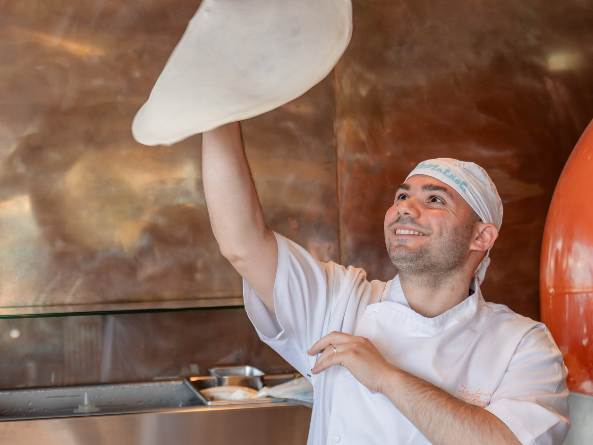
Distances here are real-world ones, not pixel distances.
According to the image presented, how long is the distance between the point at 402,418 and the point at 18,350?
166 cm

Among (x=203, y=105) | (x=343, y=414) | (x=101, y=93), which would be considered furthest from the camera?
(x=101, y=93)

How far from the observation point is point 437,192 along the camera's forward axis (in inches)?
65.5

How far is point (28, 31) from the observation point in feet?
9.30

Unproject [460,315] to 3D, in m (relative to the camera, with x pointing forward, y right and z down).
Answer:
(1.62, 0.33, 0.19)

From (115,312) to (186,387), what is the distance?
426 millimetres

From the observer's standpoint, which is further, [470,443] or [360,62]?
[360,62]

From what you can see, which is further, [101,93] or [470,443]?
[101,93]

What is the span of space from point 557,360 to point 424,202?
417 millimetres

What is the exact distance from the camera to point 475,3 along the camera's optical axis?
3104mm

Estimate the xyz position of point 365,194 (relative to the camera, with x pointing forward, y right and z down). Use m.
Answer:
(3.02, 0.26, -0.11)

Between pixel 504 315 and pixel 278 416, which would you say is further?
pixel 278 416

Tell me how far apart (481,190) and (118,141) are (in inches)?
62.6

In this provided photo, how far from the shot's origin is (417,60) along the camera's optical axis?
3.06 m

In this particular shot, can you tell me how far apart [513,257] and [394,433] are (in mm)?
1776

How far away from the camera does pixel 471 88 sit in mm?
3093

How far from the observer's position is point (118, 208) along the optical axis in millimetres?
2884

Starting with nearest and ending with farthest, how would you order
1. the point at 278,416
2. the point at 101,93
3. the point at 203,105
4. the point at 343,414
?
the point at 203,105 < the point at 343,414 < the point at 278,416 < the point at 101,93

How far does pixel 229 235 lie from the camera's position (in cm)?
149

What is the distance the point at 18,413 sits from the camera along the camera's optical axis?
8.55 ft

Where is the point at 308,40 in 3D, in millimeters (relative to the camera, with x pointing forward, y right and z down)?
(1282, 19, -287)

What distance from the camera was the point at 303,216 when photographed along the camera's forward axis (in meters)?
2.99

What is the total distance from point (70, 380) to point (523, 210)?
1.78 meters
